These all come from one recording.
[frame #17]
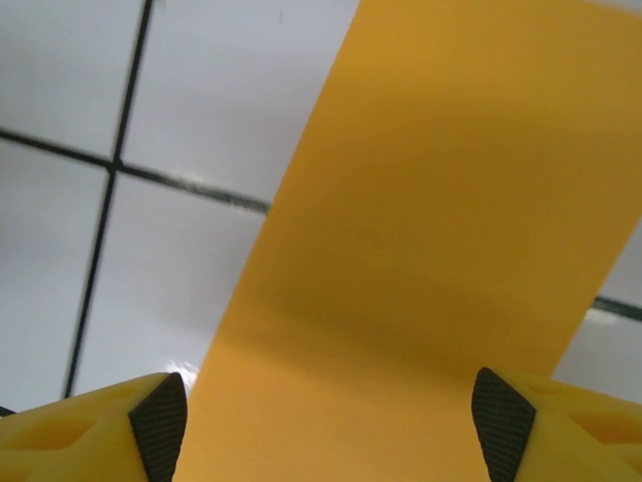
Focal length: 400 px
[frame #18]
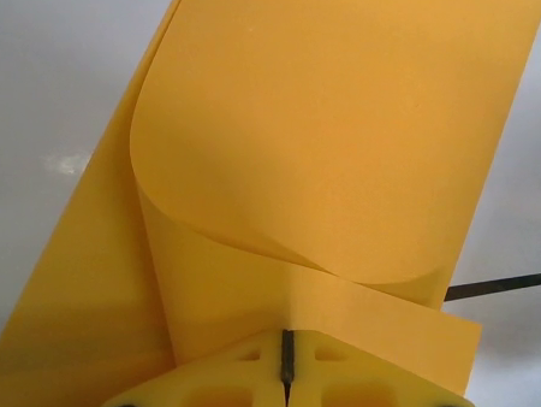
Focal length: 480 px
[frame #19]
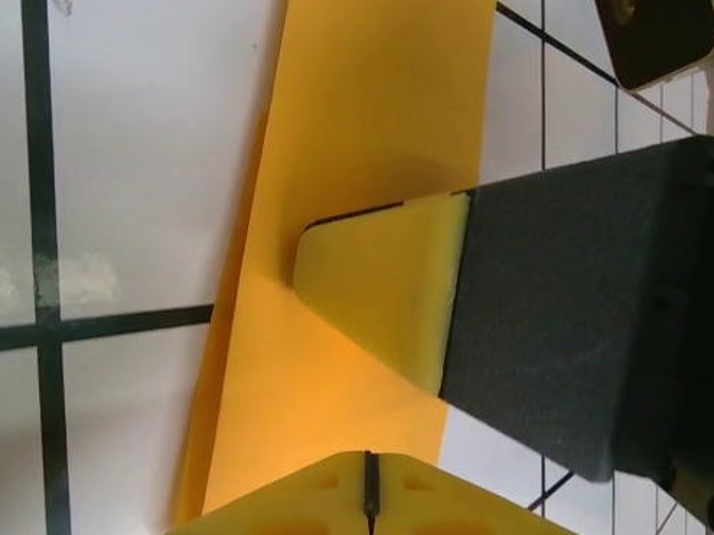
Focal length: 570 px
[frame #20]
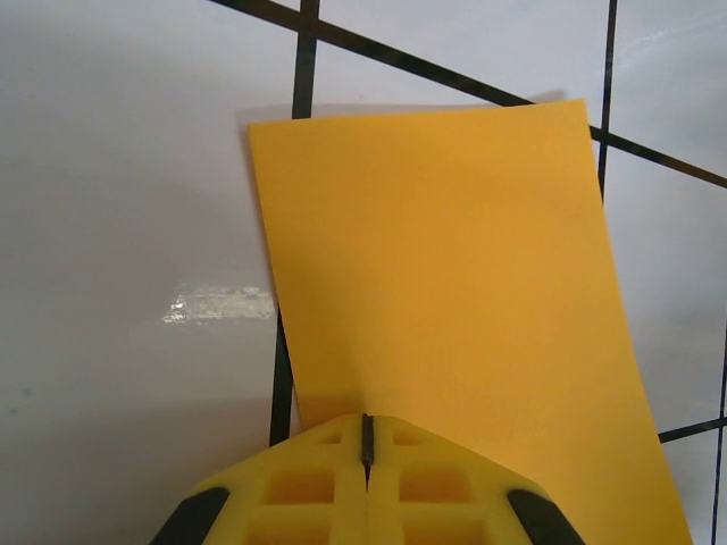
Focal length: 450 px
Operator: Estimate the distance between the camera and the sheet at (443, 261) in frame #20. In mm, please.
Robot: 104 mm.
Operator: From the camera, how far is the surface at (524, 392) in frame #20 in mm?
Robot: 119 mm.
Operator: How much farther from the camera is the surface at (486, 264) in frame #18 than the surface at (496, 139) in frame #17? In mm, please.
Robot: 24 mm.
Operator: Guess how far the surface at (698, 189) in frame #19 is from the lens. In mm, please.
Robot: 86 mm.
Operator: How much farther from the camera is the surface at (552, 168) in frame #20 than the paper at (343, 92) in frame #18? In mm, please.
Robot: 26 mm.
